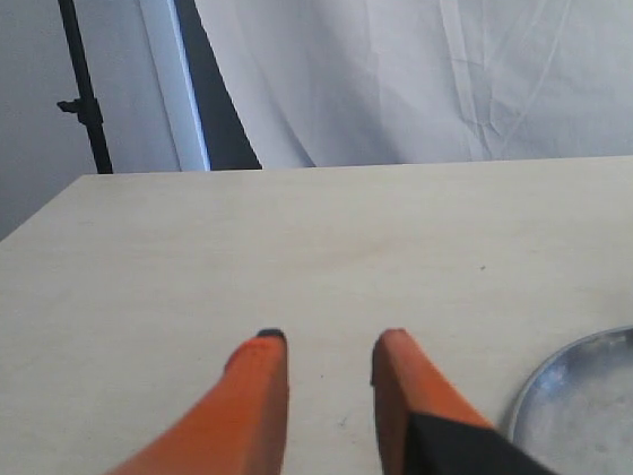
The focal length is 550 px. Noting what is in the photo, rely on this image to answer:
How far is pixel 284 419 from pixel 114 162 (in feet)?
3.610

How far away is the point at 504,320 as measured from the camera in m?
0.398

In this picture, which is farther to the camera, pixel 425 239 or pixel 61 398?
pixel 425 239

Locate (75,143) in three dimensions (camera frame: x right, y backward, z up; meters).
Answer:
(-0.469, -1.094, 0.184)

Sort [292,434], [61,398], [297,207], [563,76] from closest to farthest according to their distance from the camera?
[292,434] → [61,398] → [297,207] → [563,76]

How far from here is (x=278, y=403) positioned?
10.4cm

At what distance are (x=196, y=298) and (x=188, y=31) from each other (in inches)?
28.69

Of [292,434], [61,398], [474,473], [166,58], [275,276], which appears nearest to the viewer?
[474,473]

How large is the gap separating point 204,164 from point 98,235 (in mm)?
604

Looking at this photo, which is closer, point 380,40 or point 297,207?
point 297,207

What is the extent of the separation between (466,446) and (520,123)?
0.751 metres

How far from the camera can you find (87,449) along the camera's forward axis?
33.4 centimetres

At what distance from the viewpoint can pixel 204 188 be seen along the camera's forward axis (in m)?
0.661

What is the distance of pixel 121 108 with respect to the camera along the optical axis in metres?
1.079

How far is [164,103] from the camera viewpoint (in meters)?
1.111

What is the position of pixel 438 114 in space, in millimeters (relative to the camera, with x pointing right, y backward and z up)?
(169, -765, 171)

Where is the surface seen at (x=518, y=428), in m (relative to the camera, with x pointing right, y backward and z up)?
(0.111, -0.310, -0.105)

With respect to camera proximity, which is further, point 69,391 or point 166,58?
point 166,58

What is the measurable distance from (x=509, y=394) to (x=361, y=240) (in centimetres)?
21.4

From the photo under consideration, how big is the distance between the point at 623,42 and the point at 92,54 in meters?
0.863

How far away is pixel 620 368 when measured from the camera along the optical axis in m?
0.340

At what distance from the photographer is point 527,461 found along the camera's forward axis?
0.071 metres

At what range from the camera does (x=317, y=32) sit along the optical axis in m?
0.750
